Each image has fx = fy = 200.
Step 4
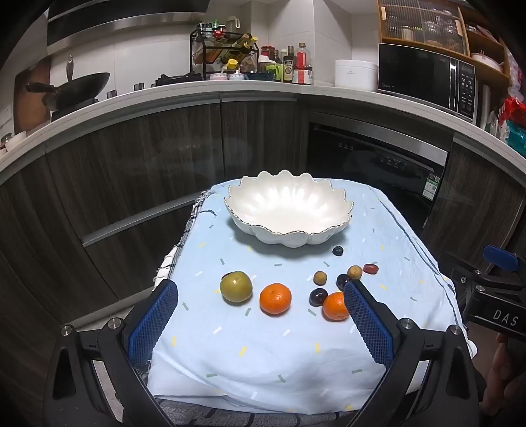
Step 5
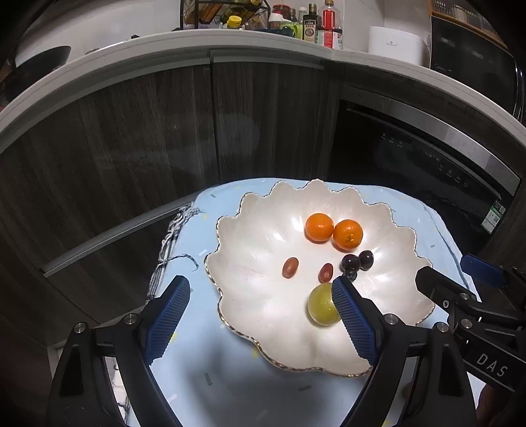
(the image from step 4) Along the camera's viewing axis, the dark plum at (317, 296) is 28.0 centimeters out.
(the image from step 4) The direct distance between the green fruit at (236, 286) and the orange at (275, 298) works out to 5.7 centimeters.
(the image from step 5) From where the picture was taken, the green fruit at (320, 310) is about 18.9 centimeters away.
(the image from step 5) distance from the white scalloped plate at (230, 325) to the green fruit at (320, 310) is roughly 9.5 centimeters
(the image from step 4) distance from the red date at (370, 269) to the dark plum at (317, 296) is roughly 13.2 centimeters
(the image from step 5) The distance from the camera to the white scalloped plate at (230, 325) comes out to 15.3 centimeters.
